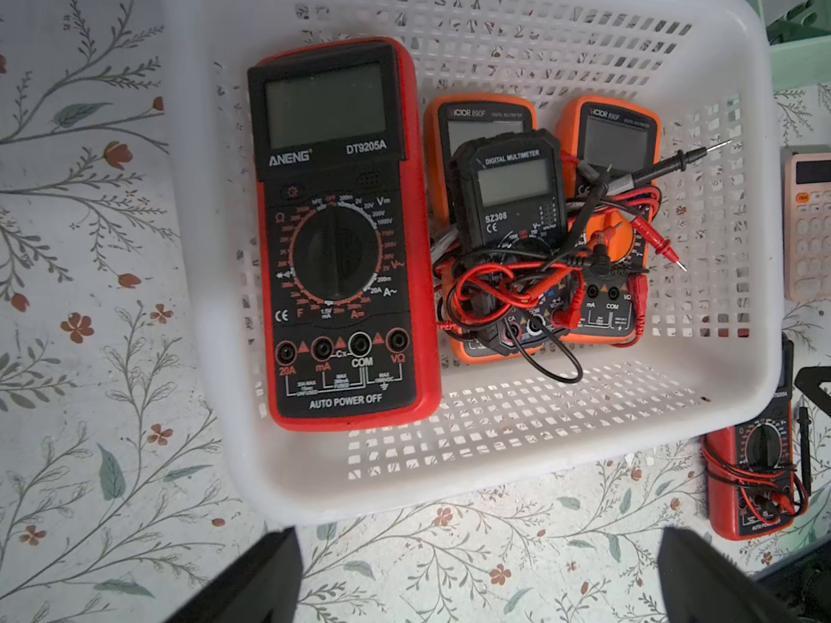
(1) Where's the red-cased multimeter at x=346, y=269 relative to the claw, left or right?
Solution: Left, judging by the image.
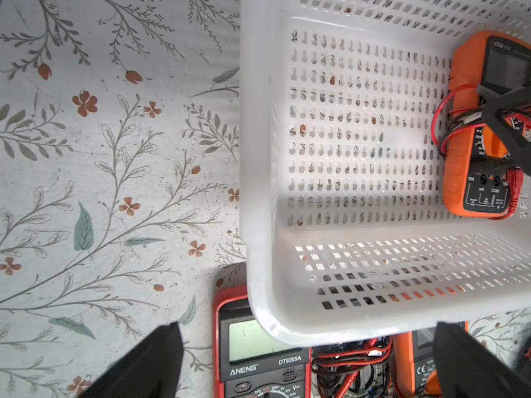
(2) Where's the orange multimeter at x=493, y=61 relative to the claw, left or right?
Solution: Right, judging by the image.
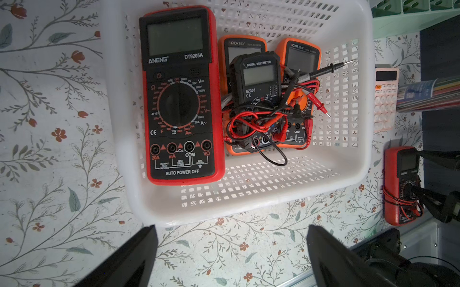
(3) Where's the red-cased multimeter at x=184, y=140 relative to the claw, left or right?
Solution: Left, judging by the image.
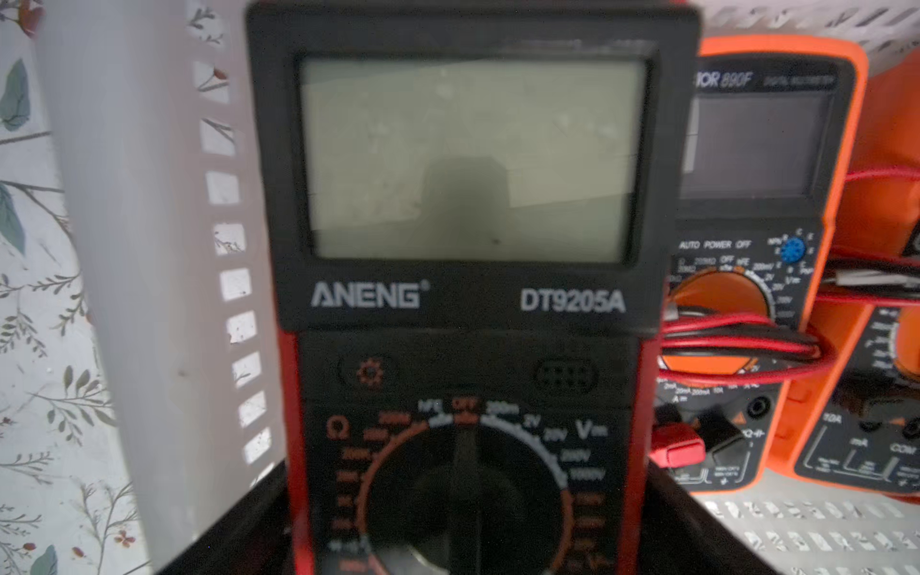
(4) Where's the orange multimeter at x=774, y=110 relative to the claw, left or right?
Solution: Right, judging by the image.
